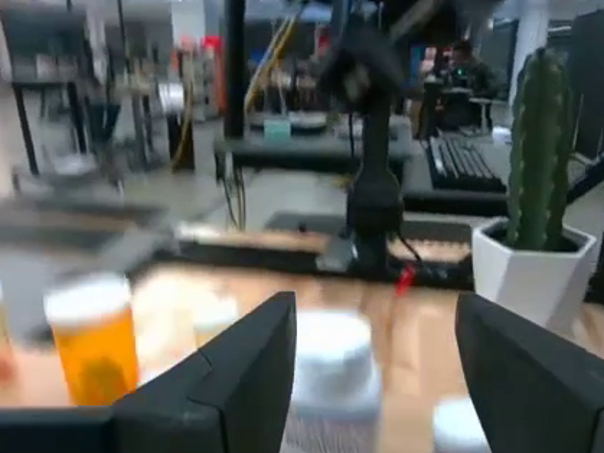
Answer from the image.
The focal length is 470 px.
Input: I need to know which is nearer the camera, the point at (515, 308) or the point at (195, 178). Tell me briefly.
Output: The point at (515, 308) is nearer the lens.
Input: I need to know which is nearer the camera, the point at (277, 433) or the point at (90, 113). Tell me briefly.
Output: Should be the point at (277, 433).
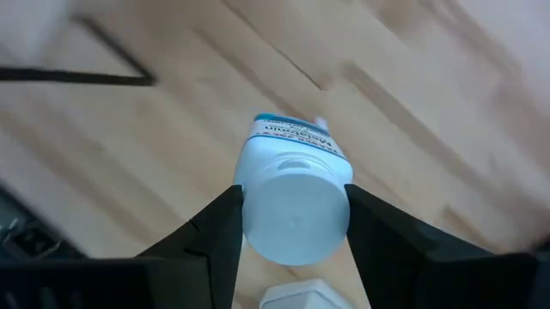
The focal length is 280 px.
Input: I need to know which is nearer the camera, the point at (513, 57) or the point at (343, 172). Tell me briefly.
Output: The point at (343, 172) is nearer the lens.
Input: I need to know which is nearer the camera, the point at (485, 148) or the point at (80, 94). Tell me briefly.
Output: Should be the point at (485, 148).
